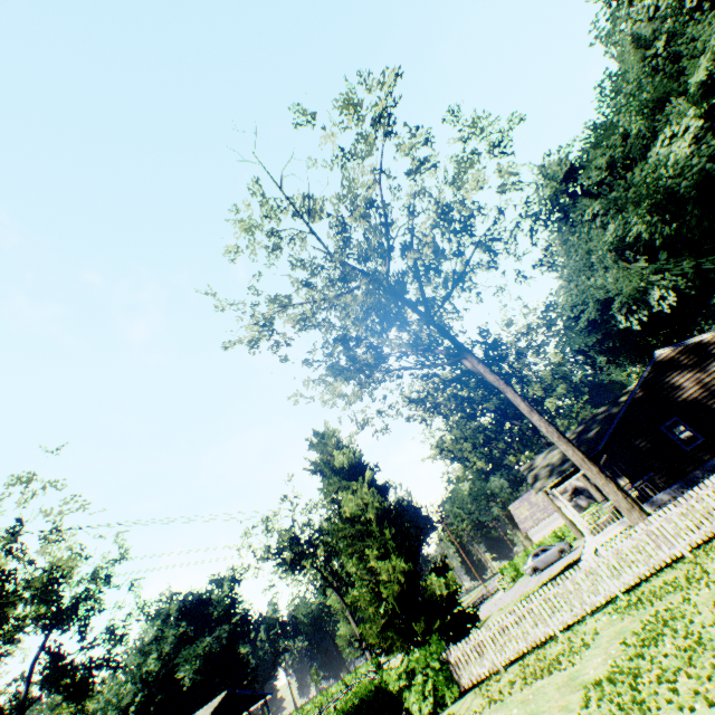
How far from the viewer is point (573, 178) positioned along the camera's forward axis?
30.6 metres

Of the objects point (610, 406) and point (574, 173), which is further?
point (574, 173)

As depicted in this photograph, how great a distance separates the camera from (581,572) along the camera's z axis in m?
12.8

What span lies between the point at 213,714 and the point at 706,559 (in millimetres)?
44560

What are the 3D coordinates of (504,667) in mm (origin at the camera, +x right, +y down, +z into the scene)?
(5512, 11633, 13414)

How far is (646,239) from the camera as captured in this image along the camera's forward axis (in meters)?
23.9

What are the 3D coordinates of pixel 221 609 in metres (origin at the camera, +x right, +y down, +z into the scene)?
(-20.70, 38.43, 54.53)

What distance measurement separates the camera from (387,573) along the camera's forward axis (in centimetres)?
2100

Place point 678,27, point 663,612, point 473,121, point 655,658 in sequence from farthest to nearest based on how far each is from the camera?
point 678,27, point 473,121, point 663,612, point 655,658

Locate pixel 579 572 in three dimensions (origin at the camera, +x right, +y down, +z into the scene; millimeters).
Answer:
(7962, 7722, 12836)

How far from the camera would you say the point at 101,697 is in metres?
45.4

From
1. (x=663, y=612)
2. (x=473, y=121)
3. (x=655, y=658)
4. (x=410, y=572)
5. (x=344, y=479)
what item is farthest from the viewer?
(x=344, y=479)

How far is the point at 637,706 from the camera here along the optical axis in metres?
6.29

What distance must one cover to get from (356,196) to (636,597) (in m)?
18.1

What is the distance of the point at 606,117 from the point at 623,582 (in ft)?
115

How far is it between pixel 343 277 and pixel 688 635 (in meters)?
16.0

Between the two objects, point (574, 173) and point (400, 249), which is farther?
point (574, 173)

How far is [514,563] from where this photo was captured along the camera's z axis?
42062mm

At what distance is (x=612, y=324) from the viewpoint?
31.4 m

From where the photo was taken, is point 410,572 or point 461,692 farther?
point 410,572

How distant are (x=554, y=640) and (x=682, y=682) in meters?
7.63

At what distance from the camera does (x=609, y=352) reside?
3475cm

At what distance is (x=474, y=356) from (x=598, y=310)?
750 inches
